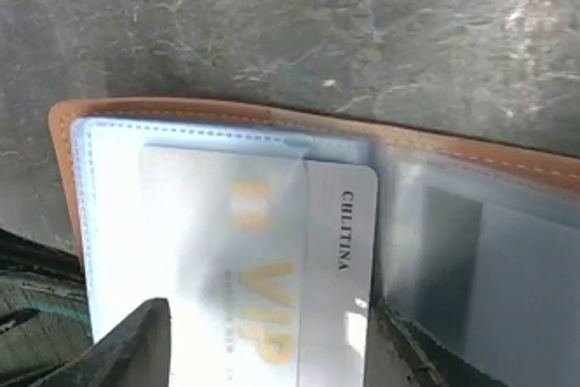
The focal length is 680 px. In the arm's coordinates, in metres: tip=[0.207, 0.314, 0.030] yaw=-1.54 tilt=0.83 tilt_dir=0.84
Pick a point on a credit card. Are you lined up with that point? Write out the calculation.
Credit card: at (255, 321)
Where the gripper would land if lowered vertically: (295, 300)
Offset right in the image ~ -0.009 m
Offset up in the image ~ -0.008 m
Image right, in the arm's axes = (cos(yaw), sin(yaw)) = (cos(-1.54), sin(-1.54)) = (0.031, -1.000)
Image up, in the arm's axes = (-sin(yaw), cos(yaw)) = (1.000, 0.031)
Move = offset right * image right + offset up * image up = -0.009 * (0.031, -1.000) + (-0.008) * (1.000, 0.031) = (-0.008, 0.009) m
New position = tip + move = (0.207, 0.314) + (-0.008, 0.009) = (0.199, 0.323) m
Distance to move = sqrt((-0.008)**2 + 0.009**2) = 0.012 m
Lined up (within 0.02 m)? 0.012 < 0.02, so yes
